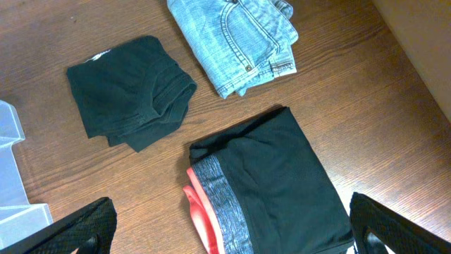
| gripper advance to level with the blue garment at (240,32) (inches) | 12.0 |
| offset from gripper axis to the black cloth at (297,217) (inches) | 4.1 right, 7.1 down |
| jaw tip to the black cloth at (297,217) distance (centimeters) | 26.9 |
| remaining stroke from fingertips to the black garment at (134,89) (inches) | 10.0 |
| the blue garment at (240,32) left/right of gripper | right |
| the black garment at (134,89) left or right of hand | left |
